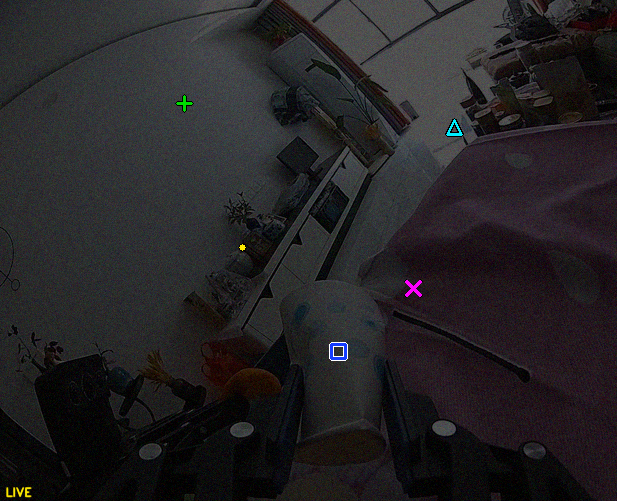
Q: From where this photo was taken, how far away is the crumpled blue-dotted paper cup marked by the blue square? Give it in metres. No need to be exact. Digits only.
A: 0.1
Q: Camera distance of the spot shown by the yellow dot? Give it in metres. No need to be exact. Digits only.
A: 2.1
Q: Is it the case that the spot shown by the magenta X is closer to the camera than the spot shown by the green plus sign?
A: yep
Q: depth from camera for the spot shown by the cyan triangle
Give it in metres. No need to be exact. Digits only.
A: 2.4
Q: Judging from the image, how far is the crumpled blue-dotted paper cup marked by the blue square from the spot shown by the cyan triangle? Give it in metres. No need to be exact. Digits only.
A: 2.9
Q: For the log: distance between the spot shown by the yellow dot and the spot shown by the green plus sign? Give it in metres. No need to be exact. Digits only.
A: 1.4
